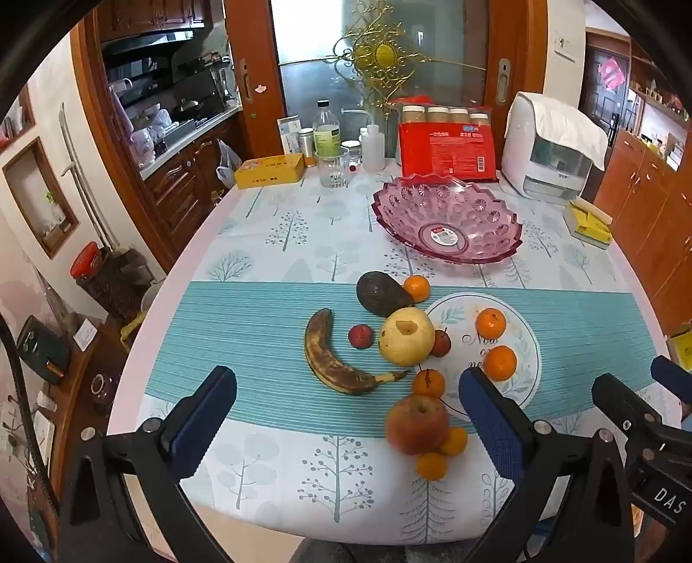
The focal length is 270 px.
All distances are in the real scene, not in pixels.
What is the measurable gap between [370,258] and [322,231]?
0.12 metres

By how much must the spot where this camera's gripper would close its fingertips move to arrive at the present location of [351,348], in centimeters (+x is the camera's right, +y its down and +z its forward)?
(1.0, 3.9, 21.8)

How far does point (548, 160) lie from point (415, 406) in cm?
68.5

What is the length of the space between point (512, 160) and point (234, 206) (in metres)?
0.76

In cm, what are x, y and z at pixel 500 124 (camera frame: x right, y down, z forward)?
(47.3, -51.4, 58.3)

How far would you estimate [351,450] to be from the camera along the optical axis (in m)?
0.27

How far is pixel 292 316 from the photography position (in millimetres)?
388

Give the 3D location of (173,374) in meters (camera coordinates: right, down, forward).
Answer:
(-0.261, 0.123, 0.331)

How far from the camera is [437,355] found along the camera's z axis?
326mm

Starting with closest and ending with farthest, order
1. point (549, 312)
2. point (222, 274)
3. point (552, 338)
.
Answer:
point (552, 338) → point (549, 312) → point (222, 274)

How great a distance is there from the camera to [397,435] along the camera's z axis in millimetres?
234

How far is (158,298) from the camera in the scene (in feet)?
1.42

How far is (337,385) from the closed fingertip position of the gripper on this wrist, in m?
0.18

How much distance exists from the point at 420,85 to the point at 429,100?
11.4 cm

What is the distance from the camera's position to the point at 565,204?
0.56 meters

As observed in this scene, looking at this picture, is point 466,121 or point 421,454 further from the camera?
point 466,121

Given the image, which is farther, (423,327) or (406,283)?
(406,283)

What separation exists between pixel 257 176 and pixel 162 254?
898 millimetres

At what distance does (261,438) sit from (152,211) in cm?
126.5

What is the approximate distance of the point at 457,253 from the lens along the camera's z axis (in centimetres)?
44.7

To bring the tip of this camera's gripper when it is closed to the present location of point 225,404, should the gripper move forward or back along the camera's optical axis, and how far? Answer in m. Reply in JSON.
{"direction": "back", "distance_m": 0.035}

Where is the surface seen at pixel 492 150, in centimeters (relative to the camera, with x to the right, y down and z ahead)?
(39.8, -38.3, 56.0)

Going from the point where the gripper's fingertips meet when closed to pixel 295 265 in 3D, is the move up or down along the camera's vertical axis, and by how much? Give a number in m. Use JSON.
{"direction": "up", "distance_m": 0.084}

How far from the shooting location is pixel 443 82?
1.799 feet

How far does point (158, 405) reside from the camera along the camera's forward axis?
0.30 meters

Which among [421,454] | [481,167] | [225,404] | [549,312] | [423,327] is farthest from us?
[481,167]
